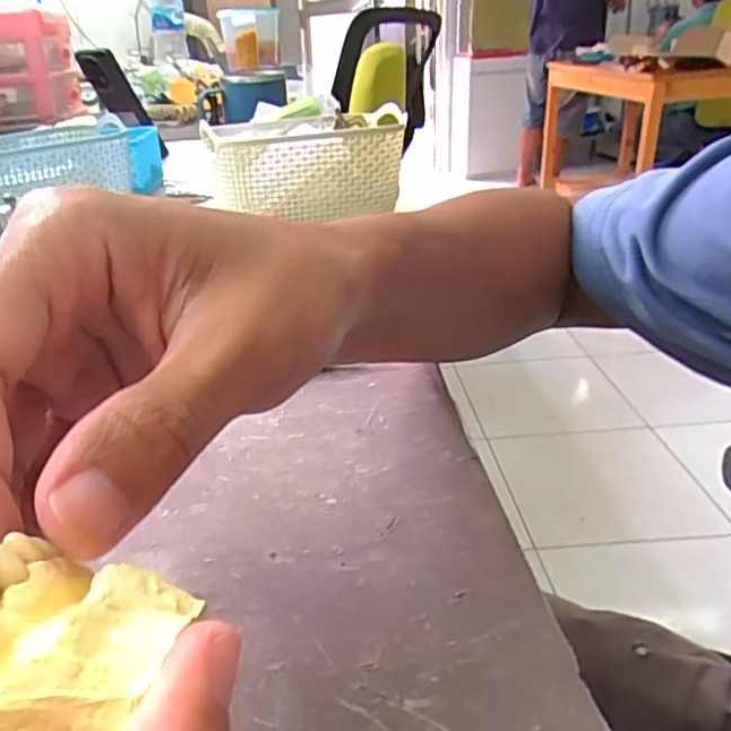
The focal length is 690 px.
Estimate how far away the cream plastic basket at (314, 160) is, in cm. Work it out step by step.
Endpoints: (210, 170), (401, 166)
Actual size ~ 17.2 cm
Size in pixels = sqrt((401 - 210)**2 + (170 - 166)**2) = 191 px
Depth = focal length * actual size / size in pixels = 690 * 17.2 / 191 = 62.1 cm
